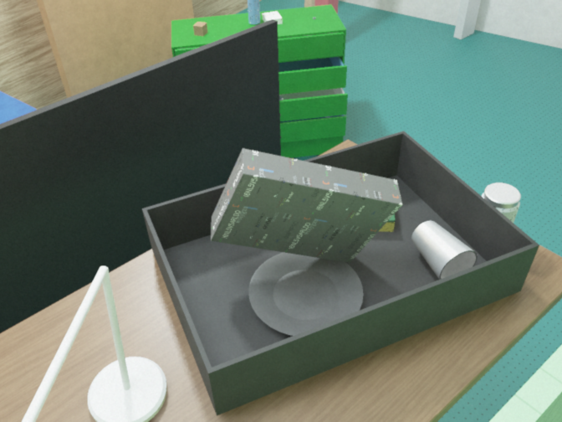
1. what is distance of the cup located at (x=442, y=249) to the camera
101.4 cm
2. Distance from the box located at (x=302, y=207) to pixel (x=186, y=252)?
32.1 cm
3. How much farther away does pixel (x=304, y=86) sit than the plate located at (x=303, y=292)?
142.8 cm
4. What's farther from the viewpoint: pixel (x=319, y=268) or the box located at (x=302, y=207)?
pixel (x=319, y=268)
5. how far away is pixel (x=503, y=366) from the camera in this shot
181.1 cm
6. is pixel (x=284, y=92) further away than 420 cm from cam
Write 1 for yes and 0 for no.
0
